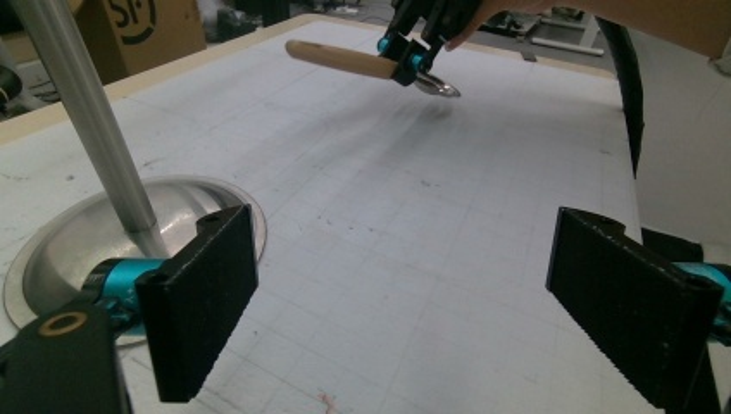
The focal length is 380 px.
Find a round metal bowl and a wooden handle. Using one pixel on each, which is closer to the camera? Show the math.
Round metal bowl: at (81, 238), depth: about 23.7 cm
Wooden handle: at (343, 59), depth: about 33.9 cm
Depths: 23.7 < 33.9
Closer to the camera: round metal bowl
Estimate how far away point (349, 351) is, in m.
0.20
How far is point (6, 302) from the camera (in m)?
0.20
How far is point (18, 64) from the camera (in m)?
1.70
